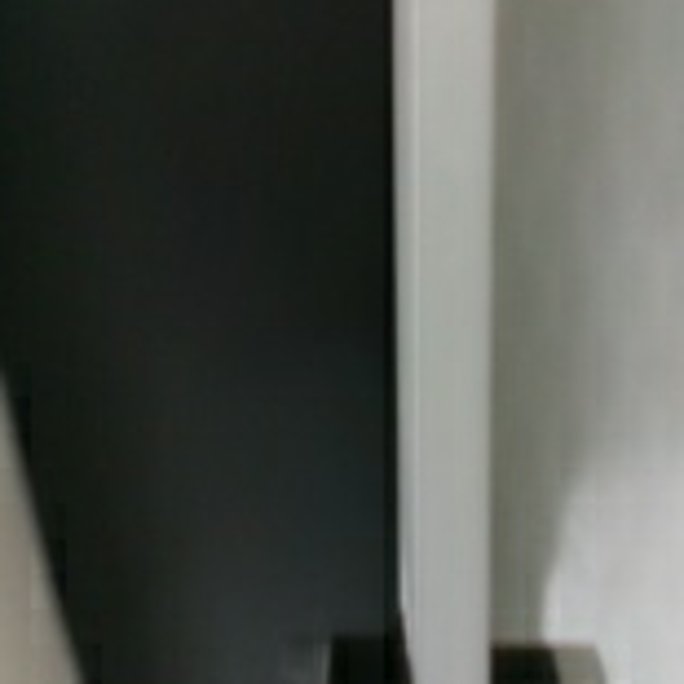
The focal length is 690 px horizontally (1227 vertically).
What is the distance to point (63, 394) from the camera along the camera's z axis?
0.435 ft

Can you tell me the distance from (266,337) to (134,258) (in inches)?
0.96

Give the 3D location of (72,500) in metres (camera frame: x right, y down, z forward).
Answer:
(-0.051, 0.017, 0.136)

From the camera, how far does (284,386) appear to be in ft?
0.417

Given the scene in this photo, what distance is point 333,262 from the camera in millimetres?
122

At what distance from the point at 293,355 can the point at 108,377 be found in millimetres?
34

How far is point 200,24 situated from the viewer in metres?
0.117

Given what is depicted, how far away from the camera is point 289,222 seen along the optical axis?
122mm

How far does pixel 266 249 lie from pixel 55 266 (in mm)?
38

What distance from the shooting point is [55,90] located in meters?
0.123

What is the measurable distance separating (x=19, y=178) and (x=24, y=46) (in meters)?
0.013

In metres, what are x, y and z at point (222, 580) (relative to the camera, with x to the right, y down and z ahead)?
(-0.023, 0.026, 0.136)

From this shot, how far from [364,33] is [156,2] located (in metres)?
0.034

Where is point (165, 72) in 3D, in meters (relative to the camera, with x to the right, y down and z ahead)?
(-0.030, -0.025, 0.119)

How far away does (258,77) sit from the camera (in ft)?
0.385

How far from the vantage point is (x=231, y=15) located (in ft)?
0.381

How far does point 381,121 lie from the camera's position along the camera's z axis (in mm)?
117
